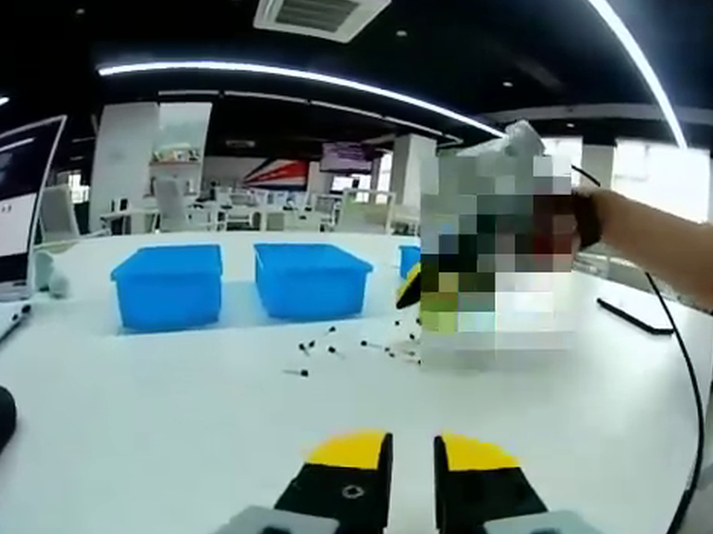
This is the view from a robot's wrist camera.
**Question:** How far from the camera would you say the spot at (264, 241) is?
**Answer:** Maybe 889 mm.

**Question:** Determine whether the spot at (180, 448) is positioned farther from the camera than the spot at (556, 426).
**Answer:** No.

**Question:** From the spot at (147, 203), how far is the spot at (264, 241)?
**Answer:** Approximately 3489 mm.

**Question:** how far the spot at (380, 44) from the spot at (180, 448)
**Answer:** Estimated: 3573 mm.

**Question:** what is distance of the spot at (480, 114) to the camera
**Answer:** Roughly 4416 mm from the viewpoint.

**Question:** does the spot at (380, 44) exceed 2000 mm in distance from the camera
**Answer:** Yes.

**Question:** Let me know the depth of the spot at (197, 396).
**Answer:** About 180 mm.

